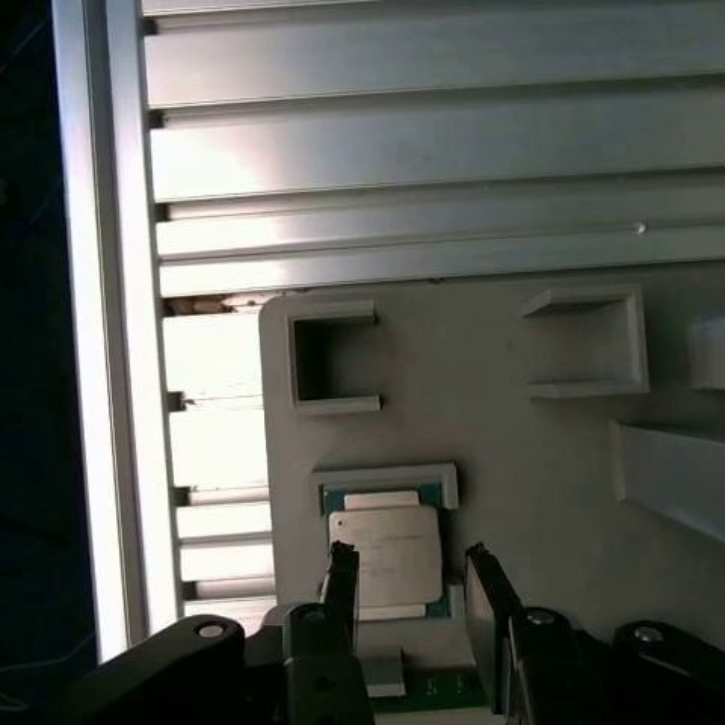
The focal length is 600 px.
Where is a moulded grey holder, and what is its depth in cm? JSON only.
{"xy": [601, 317], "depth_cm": 23.2}
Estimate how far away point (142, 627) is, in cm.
25.0
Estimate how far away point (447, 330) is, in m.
0.246
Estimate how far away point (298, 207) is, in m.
0.253
